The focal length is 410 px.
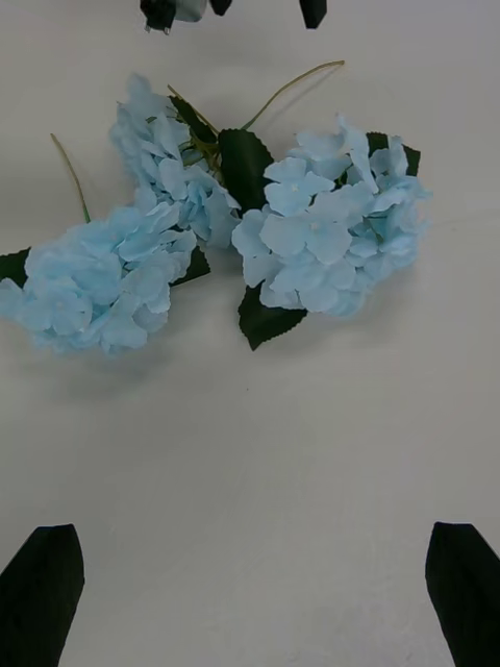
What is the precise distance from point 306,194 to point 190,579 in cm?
29.8

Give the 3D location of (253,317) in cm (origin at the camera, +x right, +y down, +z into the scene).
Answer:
(0.8, -1.4, 34.0)

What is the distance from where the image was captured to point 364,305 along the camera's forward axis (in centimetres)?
35.9

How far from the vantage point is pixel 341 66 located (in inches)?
17.59

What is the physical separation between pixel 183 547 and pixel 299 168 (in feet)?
0.970

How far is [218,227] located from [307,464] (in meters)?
0.211

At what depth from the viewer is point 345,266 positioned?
321 mm

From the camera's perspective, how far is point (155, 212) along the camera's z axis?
0.274m

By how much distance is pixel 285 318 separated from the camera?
346 mm

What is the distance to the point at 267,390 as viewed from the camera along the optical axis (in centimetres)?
34.3

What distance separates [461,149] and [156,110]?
295 mm

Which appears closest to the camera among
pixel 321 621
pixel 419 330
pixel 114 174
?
pixel 321 621

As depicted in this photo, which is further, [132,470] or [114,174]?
[114,174]

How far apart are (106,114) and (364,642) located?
546 mm

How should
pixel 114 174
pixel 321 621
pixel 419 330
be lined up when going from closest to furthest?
pixel 321 621 → pixel 419 330 → pixel 114 174

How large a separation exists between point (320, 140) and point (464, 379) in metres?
0.221

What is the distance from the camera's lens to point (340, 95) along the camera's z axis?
434 mm

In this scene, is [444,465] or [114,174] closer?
[444,465]

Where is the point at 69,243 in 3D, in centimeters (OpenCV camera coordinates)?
(-11.5, -6.0, 26.7)

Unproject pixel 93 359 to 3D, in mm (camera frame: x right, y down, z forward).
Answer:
(-134, 21, 363)

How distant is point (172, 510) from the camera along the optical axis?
320mm

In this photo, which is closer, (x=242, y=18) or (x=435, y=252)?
(x=435, y=252)

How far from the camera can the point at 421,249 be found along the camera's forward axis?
372 mm
